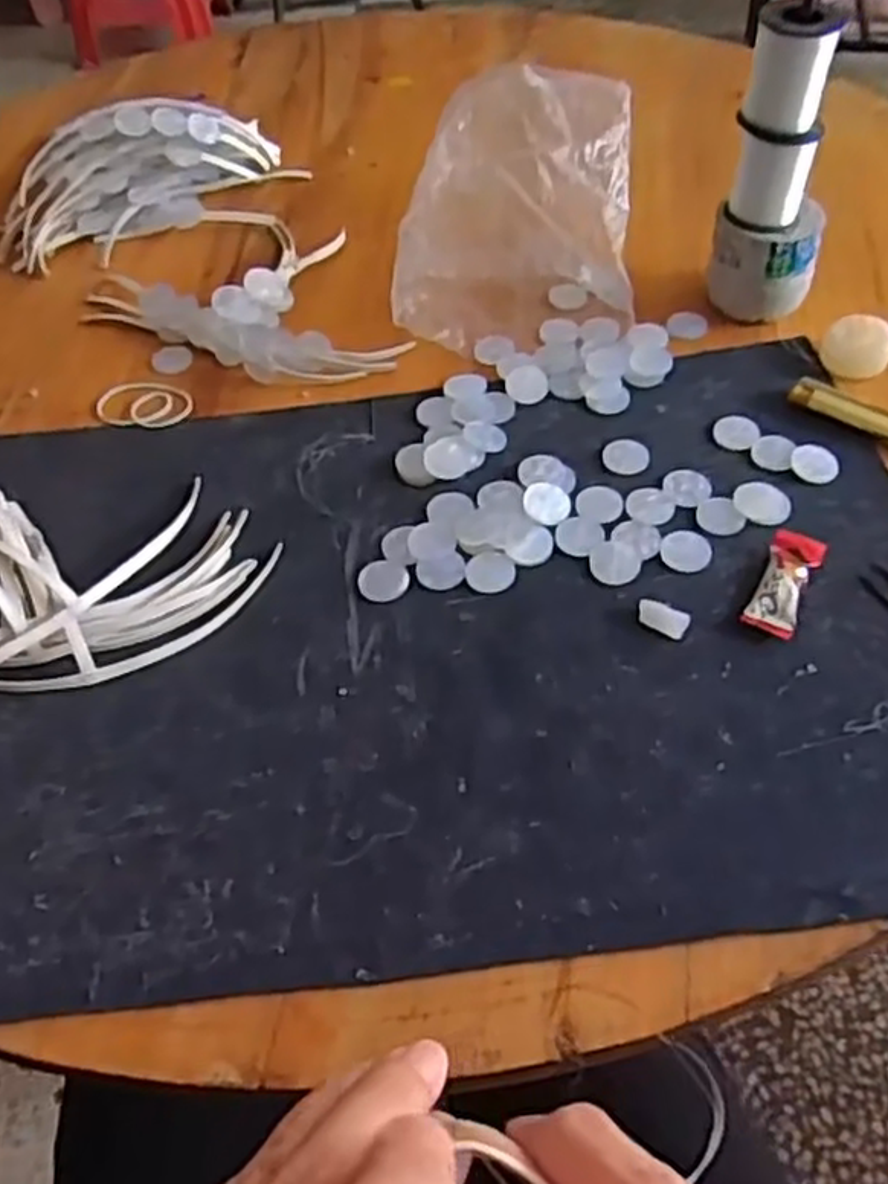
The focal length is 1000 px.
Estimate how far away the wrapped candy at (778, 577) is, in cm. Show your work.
Edge pixels: (803, 534), (763, 632)
Physical span ≈ 5.2 cm
Span in the image = √((803 - 763)² + (632 - 534)²) = 106 px
Depth = focal length × physical span / span in the image = 1000 × 5.2 / 106 = 49.1 cm
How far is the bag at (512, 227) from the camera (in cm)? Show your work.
Edge pixels: (519, 62), (519, 346)
Physical span ≈ 19.2 cm
Span in the image = 346 - 62 = 284 px
Depth = focal length × physical span / span in the image = 1000 × 19.2 / 284 = 67.6 cm
